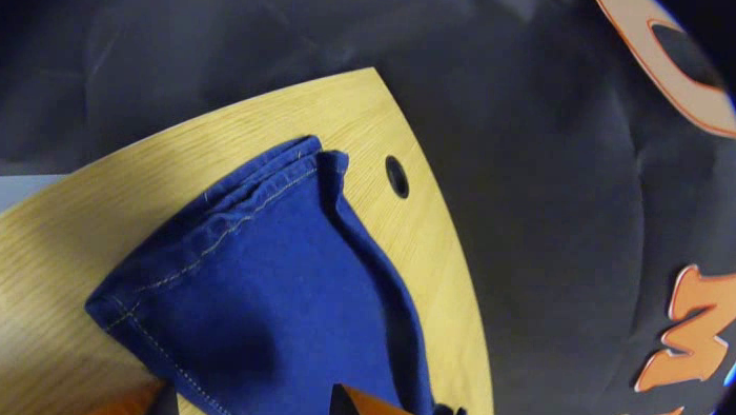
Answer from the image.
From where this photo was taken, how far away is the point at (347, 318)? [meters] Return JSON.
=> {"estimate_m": 0.240}
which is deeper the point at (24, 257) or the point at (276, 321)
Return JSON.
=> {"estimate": "point at (276, 321)"}
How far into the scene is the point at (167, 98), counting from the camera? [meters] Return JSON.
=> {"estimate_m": 0.498}
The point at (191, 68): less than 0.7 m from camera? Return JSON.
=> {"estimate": true}
